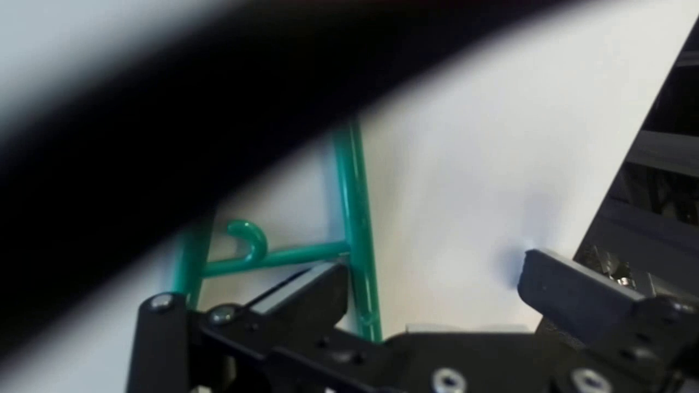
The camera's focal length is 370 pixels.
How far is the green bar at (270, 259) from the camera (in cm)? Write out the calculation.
Physical size ~ 5.0 cm
Edge pixels: (203, 270), (349, 248)
Size in the image = sqrt((349 - 203)**2 + (270 - 248)**2) = 148 px
Distance from the camera = focal length * physical size / size in the image = 370 * 5.0 / 148 = 12.5 cm
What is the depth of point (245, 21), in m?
0.108
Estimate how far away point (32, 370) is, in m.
0.127
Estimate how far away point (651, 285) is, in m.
0.696
